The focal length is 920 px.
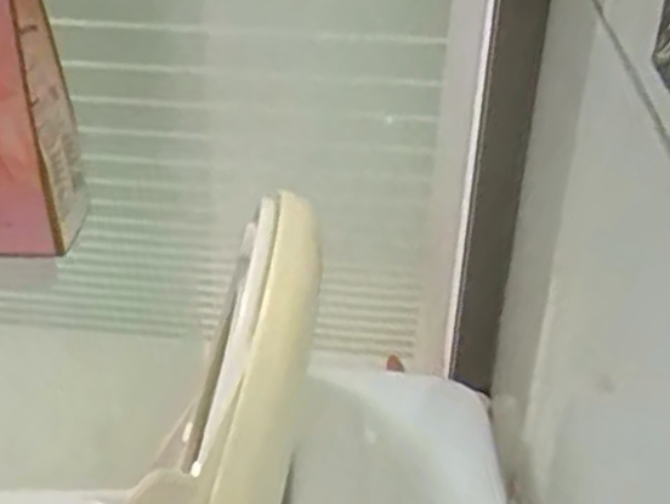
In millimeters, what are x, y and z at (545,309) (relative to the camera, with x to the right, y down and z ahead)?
(304, 82, 1360)

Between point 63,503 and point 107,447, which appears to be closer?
point 63,503

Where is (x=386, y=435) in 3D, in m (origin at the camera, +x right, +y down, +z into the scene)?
(0.041, 0.148, 0.758)

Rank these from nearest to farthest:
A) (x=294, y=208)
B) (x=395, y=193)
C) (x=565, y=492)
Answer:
1. (x=294, y=208)
2. (x=395, y=193)
3. (x=565, y=492)

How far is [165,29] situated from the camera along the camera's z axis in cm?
81.9

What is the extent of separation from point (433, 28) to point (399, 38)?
29 millimetres

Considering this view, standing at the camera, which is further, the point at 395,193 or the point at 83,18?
the point at 395,193

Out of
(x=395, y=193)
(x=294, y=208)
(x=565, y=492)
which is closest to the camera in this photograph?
(x=294, y=208)

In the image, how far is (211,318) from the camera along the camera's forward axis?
0.98 m

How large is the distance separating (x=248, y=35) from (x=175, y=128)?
0.371ft

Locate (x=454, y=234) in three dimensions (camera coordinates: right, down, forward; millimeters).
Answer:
(145, -21, 1130)

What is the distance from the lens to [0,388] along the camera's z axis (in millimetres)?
1132

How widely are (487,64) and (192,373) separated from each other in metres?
0.46

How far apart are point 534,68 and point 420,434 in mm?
438

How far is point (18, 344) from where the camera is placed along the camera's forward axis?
110.0cm

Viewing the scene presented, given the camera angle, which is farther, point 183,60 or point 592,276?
point 592,276

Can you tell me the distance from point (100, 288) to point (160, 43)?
0.31m

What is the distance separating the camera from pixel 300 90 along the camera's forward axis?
828 mm

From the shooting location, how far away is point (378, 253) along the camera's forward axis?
929mm

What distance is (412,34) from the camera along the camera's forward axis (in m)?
0.77

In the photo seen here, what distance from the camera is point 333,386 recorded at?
80.3 cm

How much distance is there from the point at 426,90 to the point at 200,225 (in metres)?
0.28

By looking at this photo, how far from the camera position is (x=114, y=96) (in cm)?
84.9
